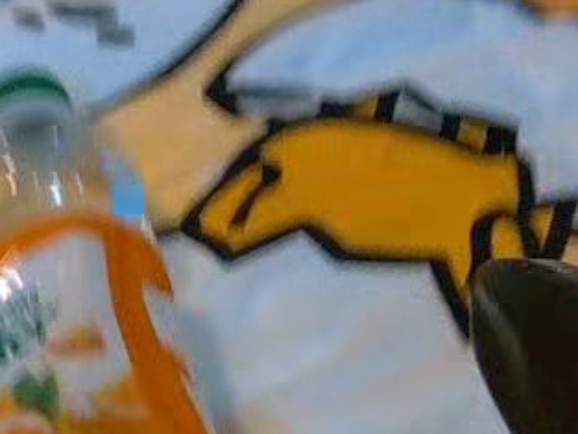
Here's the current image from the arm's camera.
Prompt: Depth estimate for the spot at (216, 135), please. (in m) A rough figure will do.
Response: It's about 0.24 m away.

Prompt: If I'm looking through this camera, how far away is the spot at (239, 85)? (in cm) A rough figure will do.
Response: I'd say 26 cm.

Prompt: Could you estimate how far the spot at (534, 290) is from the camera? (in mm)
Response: It's 96 mm away.

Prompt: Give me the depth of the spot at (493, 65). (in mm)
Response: The spot at (493, 65) sits about 277 mm away.

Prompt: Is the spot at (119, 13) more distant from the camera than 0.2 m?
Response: yes

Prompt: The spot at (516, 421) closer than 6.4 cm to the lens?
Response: no

